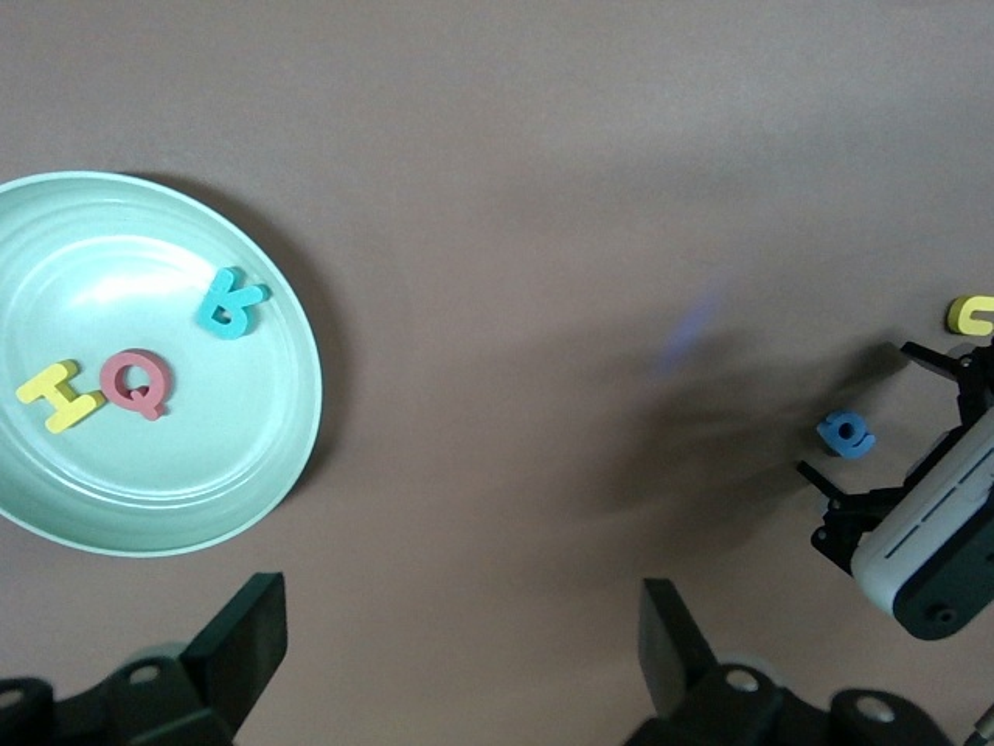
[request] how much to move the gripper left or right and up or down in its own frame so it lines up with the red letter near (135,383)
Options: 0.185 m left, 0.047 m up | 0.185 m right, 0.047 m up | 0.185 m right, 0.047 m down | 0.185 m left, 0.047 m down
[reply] 0.185 m left, 0.047 m up
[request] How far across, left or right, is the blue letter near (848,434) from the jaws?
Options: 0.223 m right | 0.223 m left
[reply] 0.223 m right
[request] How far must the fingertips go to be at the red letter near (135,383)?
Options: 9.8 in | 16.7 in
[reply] 9.8 in
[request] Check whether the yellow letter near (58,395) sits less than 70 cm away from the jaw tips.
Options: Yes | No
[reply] Yes
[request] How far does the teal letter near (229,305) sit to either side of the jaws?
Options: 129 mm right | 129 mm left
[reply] 129 mm left
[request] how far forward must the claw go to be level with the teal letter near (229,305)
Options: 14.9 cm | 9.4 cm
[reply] 14.9 cm
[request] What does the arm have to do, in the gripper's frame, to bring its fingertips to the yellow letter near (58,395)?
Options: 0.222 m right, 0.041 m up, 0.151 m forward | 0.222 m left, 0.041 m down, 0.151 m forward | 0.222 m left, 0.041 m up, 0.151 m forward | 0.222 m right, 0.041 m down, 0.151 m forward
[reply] 0.222 m left, 0.041 m up, 0.151 m forward
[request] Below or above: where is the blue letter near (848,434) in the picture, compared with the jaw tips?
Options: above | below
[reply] above
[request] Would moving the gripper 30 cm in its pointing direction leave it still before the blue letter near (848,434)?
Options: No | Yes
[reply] No
